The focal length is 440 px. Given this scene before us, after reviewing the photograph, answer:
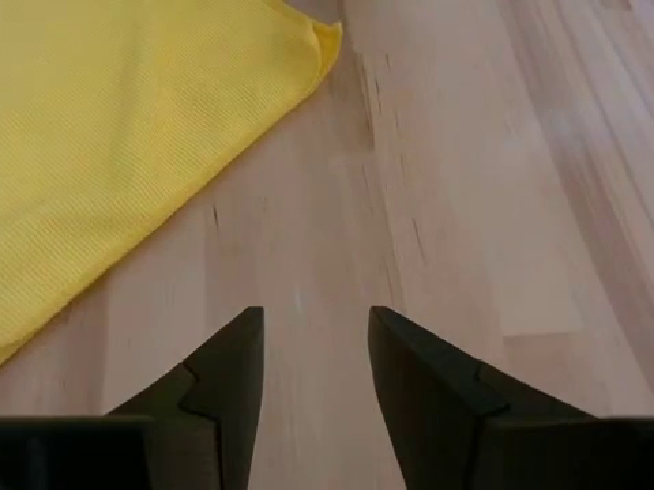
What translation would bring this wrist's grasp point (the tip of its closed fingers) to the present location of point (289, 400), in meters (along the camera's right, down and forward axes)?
(-0.015, 0.045, 0.073)

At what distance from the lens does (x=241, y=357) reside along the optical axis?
0.248 feet

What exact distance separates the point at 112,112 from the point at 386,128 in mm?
147

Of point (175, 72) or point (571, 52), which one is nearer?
point (175, 72)

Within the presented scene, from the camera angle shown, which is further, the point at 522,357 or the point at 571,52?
the point at 571,52

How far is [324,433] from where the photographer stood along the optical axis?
0.181 meters

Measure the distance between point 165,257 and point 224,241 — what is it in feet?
0.090

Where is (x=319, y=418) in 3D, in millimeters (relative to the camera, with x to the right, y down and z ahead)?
(-3, 71, 183)

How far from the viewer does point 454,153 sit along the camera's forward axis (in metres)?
0.259

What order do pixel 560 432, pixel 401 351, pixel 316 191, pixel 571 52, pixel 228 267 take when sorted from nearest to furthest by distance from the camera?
pixel 560 432 < pixel 401 351 < pixel 228 267 < pixel 316 191 < pixel 571 52

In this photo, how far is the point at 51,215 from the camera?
18.7 centimetres

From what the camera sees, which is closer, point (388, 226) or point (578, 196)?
point (388, 226)

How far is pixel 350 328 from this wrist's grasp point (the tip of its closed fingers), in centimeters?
9.5

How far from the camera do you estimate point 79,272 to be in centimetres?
17.6

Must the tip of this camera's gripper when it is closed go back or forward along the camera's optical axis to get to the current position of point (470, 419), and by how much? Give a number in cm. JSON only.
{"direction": "back", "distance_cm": 4.5}

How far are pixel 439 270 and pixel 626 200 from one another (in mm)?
133

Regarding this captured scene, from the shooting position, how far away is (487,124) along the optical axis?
27.4cm

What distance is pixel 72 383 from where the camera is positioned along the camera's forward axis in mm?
164

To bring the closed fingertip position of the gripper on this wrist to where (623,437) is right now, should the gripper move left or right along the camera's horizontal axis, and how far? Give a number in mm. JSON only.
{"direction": "right", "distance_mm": 27}

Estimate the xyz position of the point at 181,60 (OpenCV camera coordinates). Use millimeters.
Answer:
(-80, -101, 238)

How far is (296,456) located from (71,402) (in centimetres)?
9.0

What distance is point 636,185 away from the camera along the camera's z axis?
0.282 m

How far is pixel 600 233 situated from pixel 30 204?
0.958 ft

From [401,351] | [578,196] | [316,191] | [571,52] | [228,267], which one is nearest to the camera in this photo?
[401,351]

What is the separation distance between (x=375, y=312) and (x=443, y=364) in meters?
0.029

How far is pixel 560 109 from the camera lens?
11.60 inches

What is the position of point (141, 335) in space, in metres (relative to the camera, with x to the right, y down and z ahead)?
(-0.077, 0.038, 0.177)
